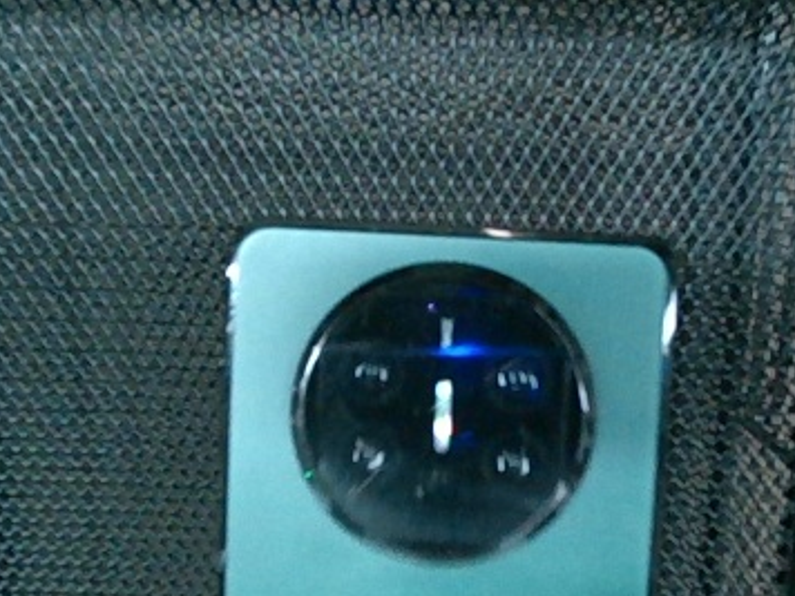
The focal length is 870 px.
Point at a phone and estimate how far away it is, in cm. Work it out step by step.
Position in the image: (445, 398)
Edge pixels: (227, 558), (651, 566)
Apparent size = √((651 − 227)² + (566 − 558)²) = 424 px
Physical size ≈ 6.8 cm
Distance = focal length × physical size ÷ apparent size = 870 × 6.8 ÷ 424 = 14.0 cm
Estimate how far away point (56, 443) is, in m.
0.286
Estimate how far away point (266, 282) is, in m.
0.136
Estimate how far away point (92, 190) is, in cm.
27.0
